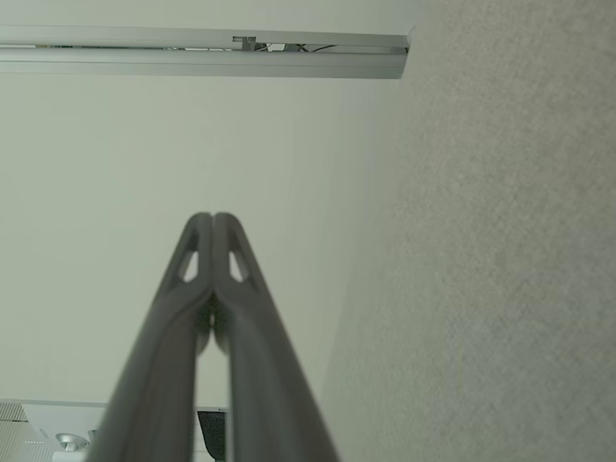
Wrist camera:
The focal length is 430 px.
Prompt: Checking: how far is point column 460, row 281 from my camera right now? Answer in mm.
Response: ~279 mm.

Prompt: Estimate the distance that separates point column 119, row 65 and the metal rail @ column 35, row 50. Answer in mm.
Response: ~130 mm.

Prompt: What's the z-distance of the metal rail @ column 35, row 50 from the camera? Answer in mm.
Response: ~579 mm.

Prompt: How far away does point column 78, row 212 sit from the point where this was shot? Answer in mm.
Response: ~769 mm.

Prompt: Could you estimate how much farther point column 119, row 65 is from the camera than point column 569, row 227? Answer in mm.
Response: ~419 mm.

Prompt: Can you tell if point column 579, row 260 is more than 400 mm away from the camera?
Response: No.

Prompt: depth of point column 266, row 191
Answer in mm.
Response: ~806 mm.

